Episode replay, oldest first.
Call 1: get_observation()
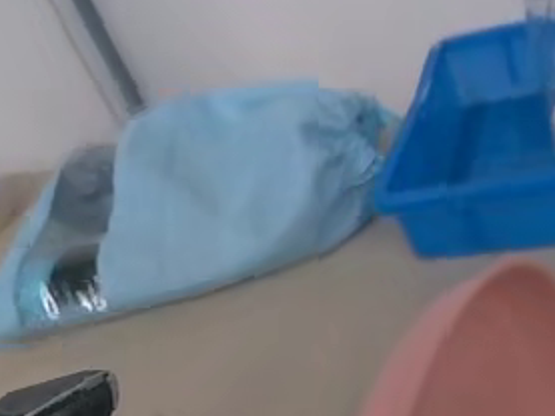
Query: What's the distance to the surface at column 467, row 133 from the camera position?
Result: 0.596 meters.
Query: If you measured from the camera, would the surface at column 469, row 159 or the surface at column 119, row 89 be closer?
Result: The surface at column 469, row 159.
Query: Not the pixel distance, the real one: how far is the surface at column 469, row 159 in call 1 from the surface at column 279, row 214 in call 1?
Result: 0.149 meters.
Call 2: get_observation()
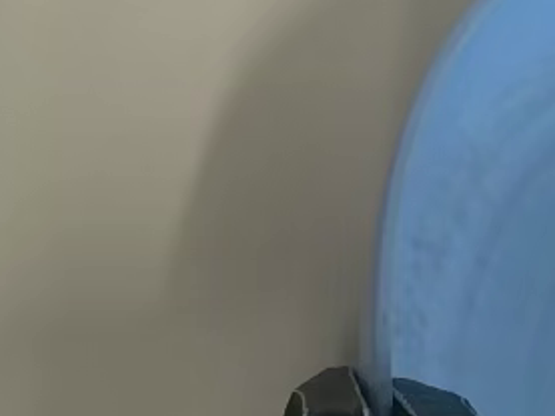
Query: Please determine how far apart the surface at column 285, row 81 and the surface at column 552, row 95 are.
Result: 0.045 meters.
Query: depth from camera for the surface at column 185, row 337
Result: 0.120 meters.
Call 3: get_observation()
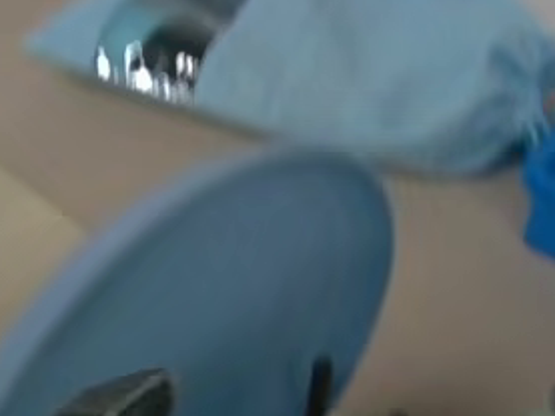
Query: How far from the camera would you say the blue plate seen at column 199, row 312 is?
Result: 0.211 meters.
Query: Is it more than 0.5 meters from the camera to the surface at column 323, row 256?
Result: No.
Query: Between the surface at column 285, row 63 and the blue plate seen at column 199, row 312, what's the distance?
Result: 0.327 meters.
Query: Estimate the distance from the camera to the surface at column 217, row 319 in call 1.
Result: 0.540 meters.
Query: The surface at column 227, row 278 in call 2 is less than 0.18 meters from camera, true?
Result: Yes.
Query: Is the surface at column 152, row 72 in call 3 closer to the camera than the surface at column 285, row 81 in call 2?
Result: No.
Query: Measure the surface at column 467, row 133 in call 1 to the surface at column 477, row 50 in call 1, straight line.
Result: 0.064 meters.
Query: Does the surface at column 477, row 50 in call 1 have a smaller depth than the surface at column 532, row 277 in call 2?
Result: No.
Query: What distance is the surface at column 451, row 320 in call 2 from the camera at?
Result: 0.117 meters.
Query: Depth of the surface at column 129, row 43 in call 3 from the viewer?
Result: 0.530 meters.
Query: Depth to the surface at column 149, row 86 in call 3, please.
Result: 0.508 meters.
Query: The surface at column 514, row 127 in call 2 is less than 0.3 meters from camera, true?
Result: Yes.
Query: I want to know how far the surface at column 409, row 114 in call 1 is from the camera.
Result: 0.545 meters.
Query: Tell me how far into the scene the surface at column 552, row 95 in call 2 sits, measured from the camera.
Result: 0.135 meters.
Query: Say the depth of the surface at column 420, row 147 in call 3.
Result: 0.466 meters.
